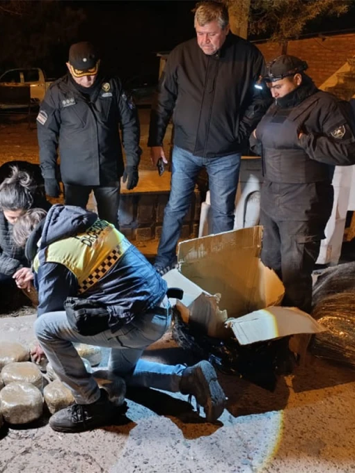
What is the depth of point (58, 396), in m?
3.121
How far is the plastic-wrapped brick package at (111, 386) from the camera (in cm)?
312.5
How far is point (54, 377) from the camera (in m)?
3.393
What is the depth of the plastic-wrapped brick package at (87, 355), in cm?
353.7
